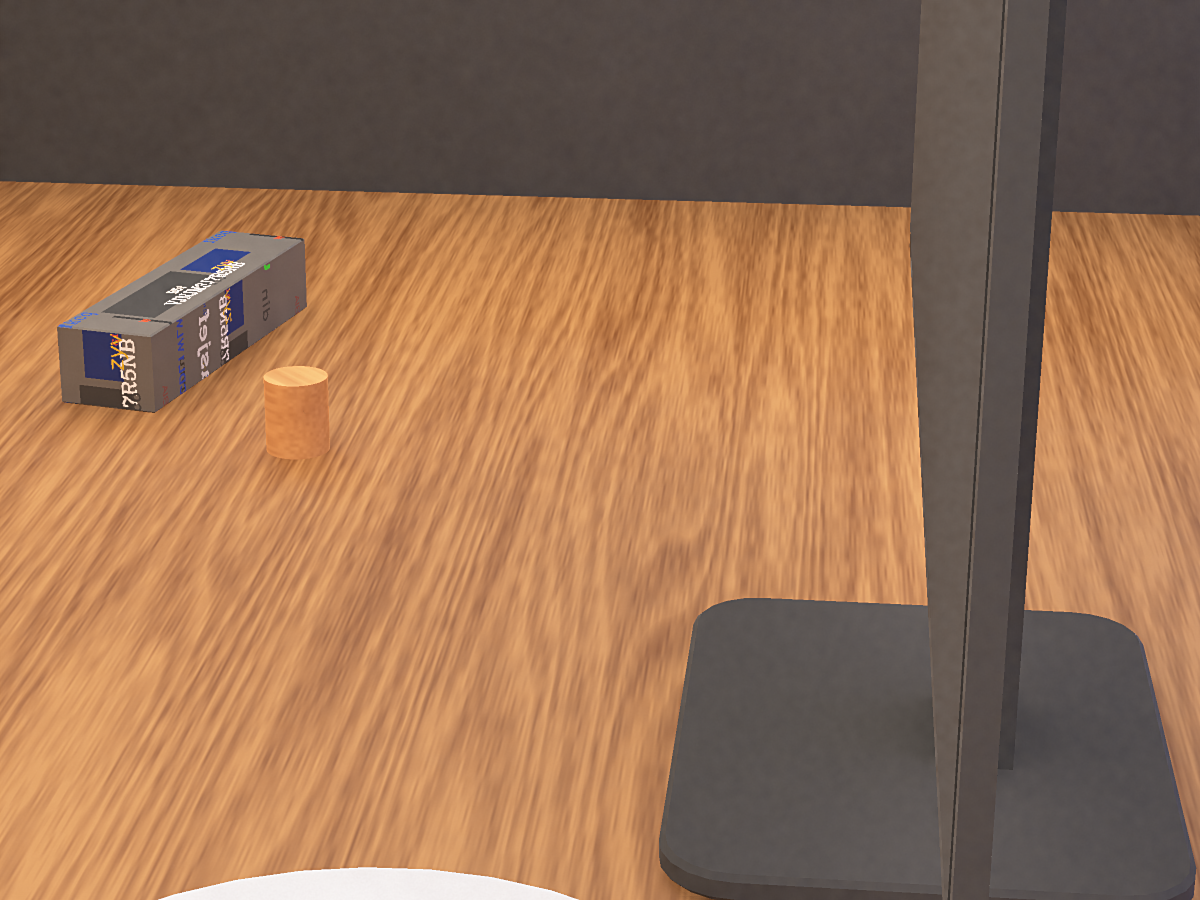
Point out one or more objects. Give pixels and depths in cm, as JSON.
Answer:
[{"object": "box", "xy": [181, 321], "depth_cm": 124.4}, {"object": "monitor", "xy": [850, 681], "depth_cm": 93.1}]

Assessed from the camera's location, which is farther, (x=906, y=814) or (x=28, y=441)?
(x=28, y=441)

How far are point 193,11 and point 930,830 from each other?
36.75 inches

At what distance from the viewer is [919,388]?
0.920m

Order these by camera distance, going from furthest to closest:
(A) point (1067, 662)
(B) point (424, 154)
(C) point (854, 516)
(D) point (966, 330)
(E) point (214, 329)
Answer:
1. (B) point (424, 154)
2. (E) point (214, 329)
3. (C) point (854, 516)
4. (A) point (1067, 662)
5. (D) point (966, 330)

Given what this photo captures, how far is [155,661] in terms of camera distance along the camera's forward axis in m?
0.966

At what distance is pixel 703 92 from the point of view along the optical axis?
5.193 ft

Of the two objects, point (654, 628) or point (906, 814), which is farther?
point (654, 628)

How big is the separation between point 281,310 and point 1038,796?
0.626 m

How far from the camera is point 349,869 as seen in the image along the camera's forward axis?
0.772 metres

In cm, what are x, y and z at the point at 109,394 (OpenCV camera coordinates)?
(-23.5, -2.7, 123.2)

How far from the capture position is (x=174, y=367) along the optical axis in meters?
1.242

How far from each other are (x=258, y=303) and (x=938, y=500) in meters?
0.674

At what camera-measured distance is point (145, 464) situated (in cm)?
116.3

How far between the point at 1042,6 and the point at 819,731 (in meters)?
0.435

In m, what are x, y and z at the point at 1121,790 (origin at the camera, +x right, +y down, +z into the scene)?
(0.174, 0.113, 0.853)

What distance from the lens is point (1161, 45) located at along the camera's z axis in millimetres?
1549

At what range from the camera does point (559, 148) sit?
160.3 cm
